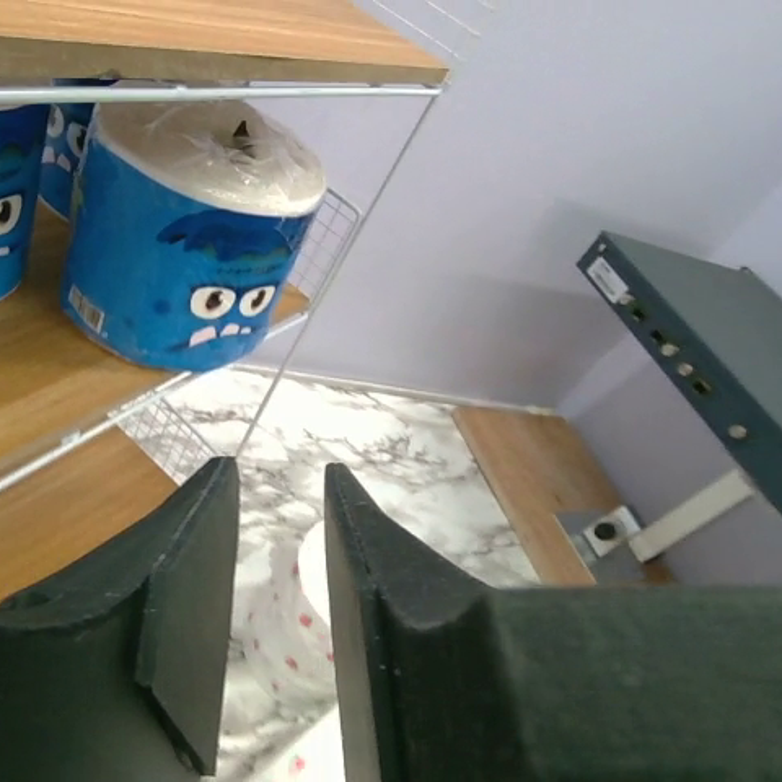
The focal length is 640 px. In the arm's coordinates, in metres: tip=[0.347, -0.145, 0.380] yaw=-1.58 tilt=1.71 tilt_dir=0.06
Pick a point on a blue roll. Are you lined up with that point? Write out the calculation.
Blue roll: pixel (199, 196)
Spot straight below the gripper: (137, 686)
Error right in the picture ≈ -0.033 m, after correcting for the viewing angle (in raw pixels, the point is right of the landing spot)
Error up in the picture ≈ 0.149 m
Picture right, in the arm's axes = (cos(yaw), sin(yaw)) = (cos(-1.58), sin(-1.58)) = (-0.009, -1.000)
Picture up, in the arm's axes = (-sin(yaw), cos(yaw)) = (1.000, -0.009)
Move = error right × picture right + error up × picture up = -0.033 × (-0.009, -1.000) + 0.149 × (1.000, -0.009) = (0.149, 0.032) m
Goal = tip + move = (0.347, -0.145) + (0.149, 0.032) = (0.496, -0.113) m
Length of the move = √(0.149² + 0.032²) = 0.152 m
Lined up (within 0.02 m)? 0.152 ≥ 0.02, so no
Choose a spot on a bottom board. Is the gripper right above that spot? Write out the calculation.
Bottom board: pixel (90, 496)
Spot straight below the gripper: (137, 686)
Error right in the picture ≈ -0.028 m
Error up in the picture ≈ 0.250 m
Picture right, in the arm's axes = (cos(yaw), sin(yaw)) = (cos(-1.58), sin(-1.58)) = (-0.009, -1.000)
Picture up, in the arm's axes = (-sin(yaw), cos(yaw)) = (1.000, -0.009)
Move = error right × picture right + error up × picture up = -0.028 × (-0.009, -1.000) + 0.250 × (1.000, -0.009) = (0.250, 0.026) m
Goal = tip + move = (0.347, -0.145) + (0.250, 0.026) = (0.597, -0.119) m
Length of the move = √(0.250² + 0.026²) = 0.251 m
Lined up (within 0.02 m)? 0.251 ≥ 0.02, so no
